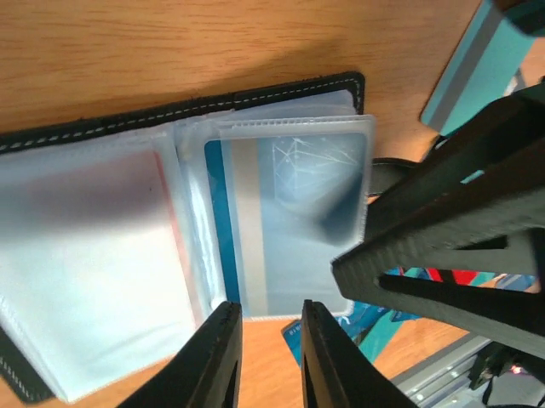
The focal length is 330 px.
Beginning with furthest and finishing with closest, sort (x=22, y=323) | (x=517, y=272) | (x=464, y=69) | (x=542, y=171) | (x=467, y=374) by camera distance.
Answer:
1. (x=467, y=374)
2. (x=464, y=69)
3. (x=517, y=272)
4. (x=22, y=323)
5. (x=542, y=171)

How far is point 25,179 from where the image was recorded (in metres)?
0.090

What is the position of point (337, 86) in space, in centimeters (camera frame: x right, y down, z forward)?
(2.7, -4.6, 13.1)

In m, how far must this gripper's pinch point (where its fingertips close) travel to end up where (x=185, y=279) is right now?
0.046

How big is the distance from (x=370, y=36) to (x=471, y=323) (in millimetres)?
109

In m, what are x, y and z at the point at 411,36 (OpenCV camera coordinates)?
(0.060, -0.070, 0.141)

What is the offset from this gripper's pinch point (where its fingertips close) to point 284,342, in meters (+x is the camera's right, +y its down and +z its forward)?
(0.008, 0.049, 0.101)

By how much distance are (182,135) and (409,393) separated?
354 mm

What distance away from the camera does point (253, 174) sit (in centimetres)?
11.6

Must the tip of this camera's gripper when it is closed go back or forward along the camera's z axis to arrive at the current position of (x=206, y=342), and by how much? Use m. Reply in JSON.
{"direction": "back", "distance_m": 0.027}

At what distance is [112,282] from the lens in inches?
4.46

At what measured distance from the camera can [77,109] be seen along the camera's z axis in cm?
9.6

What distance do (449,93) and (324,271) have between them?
110 mm

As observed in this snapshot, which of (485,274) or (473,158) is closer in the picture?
(473,158)

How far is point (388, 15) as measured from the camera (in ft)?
0.429

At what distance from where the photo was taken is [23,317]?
0.104 meters

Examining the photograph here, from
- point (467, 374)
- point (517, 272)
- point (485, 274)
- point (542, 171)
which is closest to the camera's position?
point (542, 171)

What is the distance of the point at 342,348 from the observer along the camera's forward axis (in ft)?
0.217

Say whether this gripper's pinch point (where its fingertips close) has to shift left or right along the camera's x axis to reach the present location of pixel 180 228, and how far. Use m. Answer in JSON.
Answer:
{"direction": "left", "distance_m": 0.032}

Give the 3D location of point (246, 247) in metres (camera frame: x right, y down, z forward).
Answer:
(-0.009, 0.018, 0.131)

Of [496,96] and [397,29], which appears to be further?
[496,96]

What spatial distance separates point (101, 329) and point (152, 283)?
2.4cm

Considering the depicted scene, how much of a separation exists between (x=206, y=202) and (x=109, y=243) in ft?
0.112

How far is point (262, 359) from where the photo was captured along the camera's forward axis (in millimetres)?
193

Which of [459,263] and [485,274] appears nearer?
[459,263]

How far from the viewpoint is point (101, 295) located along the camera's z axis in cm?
11.3

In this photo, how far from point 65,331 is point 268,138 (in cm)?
9.5
